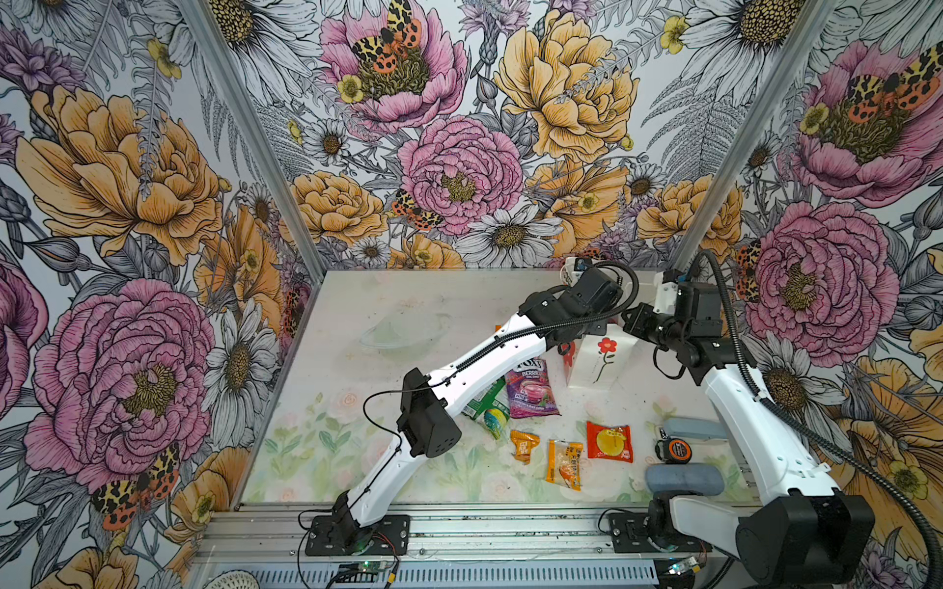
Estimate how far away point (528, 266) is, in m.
1.265
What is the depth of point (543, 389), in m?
0.922
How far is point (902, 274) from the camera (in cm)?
60.6
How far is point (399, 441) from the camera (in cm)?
58.8
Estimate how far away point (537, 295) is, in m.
0.588
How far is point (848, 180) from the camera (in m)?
0.691
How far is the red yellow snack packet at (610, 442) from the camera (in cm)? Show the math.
Endpoints: (586, 441), (633, 444)
Actual span ≈ 10.7 cm
Apparent span = √((633 − 586)² + (444 − 441)²) = 47 px
Focal length ≈ 370 px
Distance = focal length × actual span ÷ apparent span = 370 × 10.7 ÷ 47 = 84.2 cm
